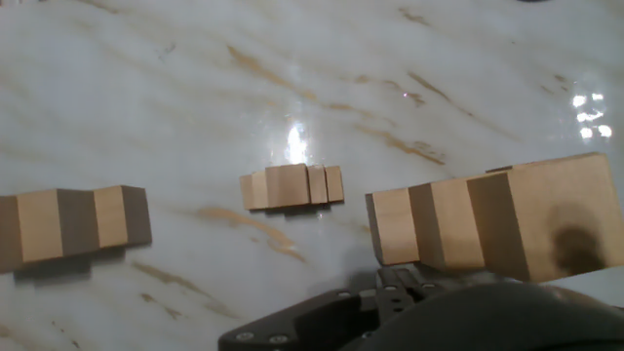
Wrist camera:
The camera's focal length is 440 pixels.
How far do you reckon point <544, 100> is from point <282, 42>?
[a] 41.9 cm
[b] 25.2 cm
b
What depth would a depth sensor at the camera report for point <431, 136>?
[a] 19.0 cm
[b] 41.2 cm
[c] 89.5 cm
b
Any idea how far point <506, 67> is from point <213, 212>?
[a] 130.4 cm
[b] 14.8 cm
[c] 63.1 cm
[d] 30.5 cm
d
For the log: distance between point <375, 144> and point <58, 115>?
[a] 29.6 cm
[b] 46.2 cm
a
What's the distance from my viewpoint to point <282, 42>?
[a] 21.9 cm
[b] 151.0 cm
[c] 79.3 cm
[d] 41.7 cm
d
